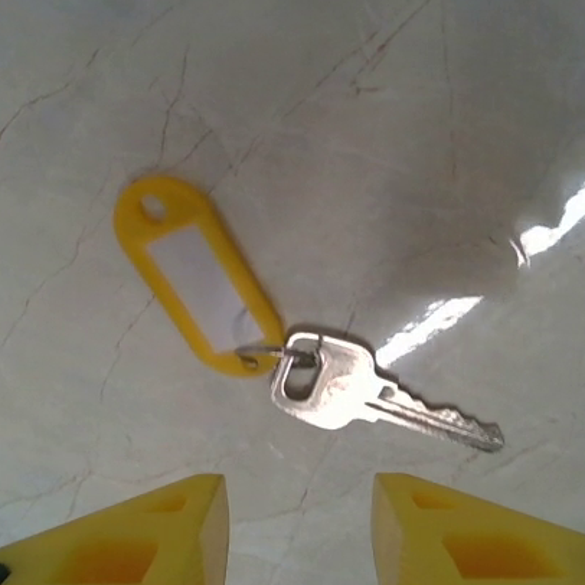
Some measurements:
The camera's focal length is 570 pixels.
Would the centre of the photo get closer to the yellow tag near (172,235) if the yellow tag near (172,235) were nudged slightly leftward?
no
Sweeping upward from the bottom border of the picture, would the silver key near (347,391) be reached after the yellow tag near (172,235)?
no
To crop the yellow tag near (172,235) out of the photo while keeping the silver key near (347,391), which edge should you trim from: bottom or top?
top
Is it true or false that the yellow tag near (172,235) lies on the side of the silver key near (347,391) opposite the left?
false
